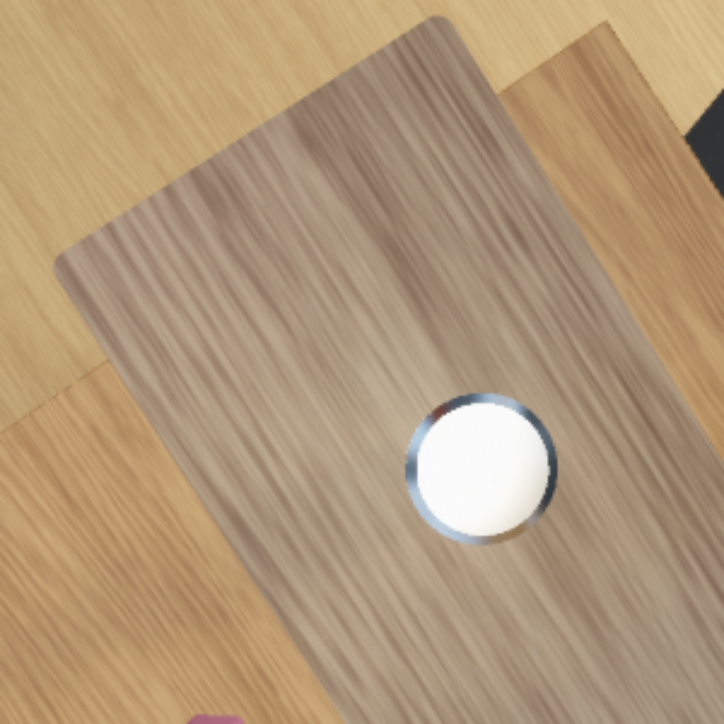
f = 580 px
### Find the distance between the spot at pixel [681, 433] and the camera. Tell me briefly.
The spot at pixel [681, 433] sits about 0.308 m away.

### The spot at pixel [536, 476] and the can located at [481, 469]: distance? Tell me briefly.
Roughly 0.019 m.

### What's the z-distance of the spot at pixel [353, 667] from the camera? Tell me briefly.
About 0.309 m.

### Roughly how far is the spot at pixel [131, 394] from the spot at pixel [211, 20] in the actual scene? Tell me briefly.
My estimate is 1.216 m.

